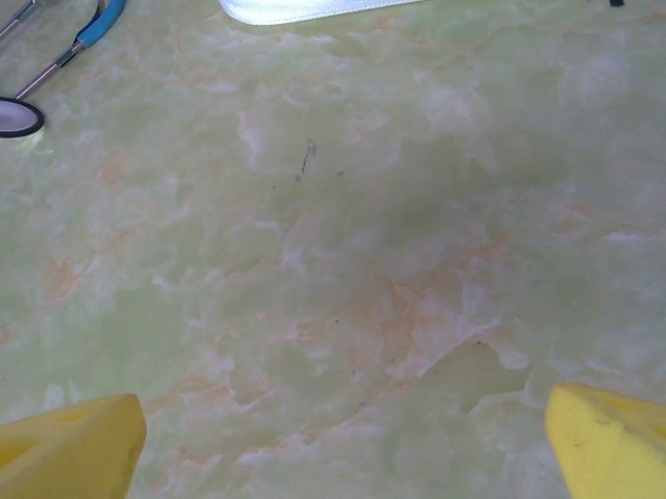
I'm trying to aim at the blue stethoscope — tell me the sideways and up/down shift. Measure in mm. left by 219, up by 38
How far away along the pointing direction is the blue stethoscope from the gripper fingertips? Measure in mm. Digits only. 220
